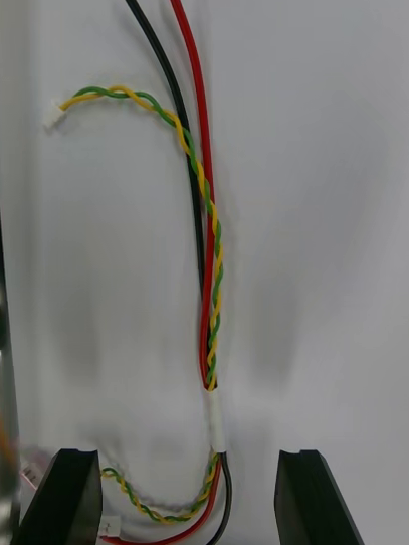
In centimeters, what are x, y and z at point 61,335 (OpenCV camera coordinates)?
(-4.1, 1.8, 11.4)

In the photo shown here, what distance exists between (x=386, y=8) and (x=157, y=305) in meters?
0.087

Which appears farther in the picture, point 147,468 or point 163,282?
point 147,468

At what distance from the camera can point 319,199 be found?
0.326 ft

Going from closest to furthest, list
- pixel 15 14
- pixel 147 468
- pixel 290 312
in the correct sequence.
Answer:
pixel 15 14 → pixel 290 312 → pixel 147 468

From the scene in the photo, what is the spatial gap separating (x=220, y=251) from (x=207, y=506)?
0.299ft

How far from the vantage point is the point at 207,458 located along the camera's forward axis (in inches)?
5.12

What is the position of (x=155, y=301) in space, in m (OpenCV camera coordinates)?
(-0.014, 0.008, 0.110)

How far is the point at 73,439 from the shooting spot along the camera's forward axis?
12.8 cm

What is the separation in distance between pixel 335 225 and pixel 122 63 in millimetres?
64

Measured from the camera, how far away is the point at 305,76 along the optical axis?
0.089 meters

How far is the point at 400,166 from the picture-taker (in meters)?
0.096

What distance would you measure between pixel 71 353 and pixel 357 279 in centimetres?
8.3

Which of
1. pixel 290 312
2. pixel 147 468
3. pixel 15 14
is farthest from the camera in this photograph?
pixel 147 468

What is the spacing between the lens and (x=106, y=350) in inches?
4.54

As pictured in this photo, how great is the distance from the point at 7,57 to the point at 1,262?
5.1 cm

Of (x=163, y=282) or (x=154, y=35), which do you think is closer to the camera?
(x=154, y=35)

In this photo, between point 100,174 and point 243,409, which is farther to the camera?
point 243,409

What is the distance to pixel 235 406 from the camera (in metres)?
0.123

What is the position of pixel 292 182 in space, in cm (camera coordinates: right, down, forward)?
(2.2, -2.2, 9.8)

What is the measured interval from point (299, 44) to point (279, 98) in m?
0.011

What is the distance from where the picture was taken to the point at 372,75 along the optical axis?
3.51 inches

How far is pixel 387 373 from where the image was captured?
11.8 centimetres
